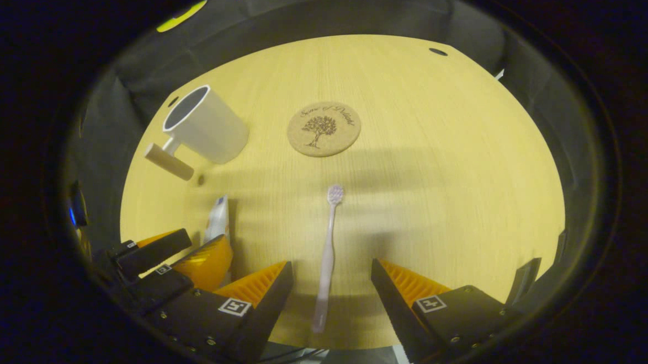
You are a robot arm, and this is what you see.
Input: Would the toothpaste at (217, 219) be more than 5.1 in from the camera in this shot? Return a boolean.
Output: true
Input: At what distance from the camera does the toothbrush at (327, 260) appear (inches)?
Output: 6.0 in
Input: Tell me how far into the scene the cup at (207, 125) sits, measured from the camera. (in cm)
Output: 15.6 cm
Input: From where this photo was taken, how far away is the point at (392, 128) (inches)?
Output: 7.8 in
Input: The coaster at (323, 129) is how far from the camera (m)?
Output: 0.208 m
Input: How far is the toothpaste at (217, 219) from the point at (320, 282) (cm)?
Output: 13.5 cm
